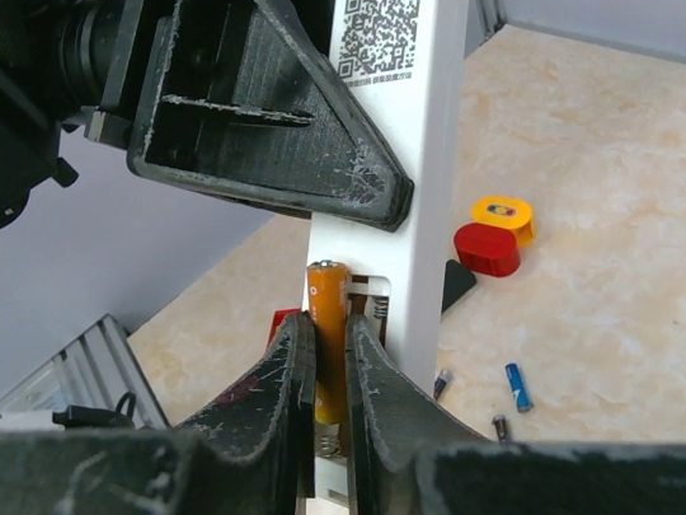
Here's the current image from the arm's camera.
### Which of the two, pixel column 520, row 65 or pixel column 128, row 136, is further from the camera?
Pixel column 520, row 65.

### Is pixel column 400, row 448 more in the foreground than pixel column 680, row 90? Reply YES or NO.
YES.

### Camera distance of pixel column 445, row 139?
~0.146 m.

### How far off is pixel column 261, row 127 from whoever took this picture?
~0.158 m.

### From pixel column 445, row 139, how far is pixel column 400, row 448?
~0.098 m.

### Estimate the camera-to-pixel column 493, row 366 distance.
~0.488 m.

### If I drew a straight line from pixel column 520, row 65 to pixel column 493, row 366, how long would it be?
~0.456 m.

